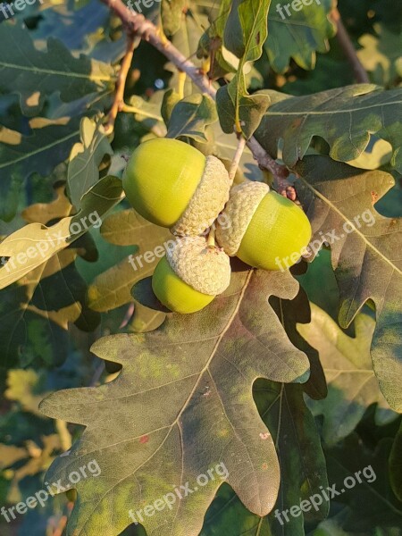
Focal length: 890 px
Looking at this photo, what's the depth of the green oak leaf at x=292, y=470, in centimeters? 25.5 cm.
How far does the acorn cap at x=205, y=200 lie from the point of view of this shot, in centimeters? 21.4 cm.
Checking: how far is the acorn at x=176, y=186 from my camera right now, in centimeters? 21.2 cm.
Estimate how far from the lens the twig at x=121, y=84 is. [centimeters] 29.0 cm.
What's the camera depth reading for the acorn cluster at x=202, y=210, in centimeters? 21.5 cm.
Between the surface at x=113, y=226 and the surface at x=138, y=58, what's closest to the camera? The surface at x=113, y=226.
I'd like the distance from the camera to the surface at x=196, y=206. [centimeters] 21.4 cm.
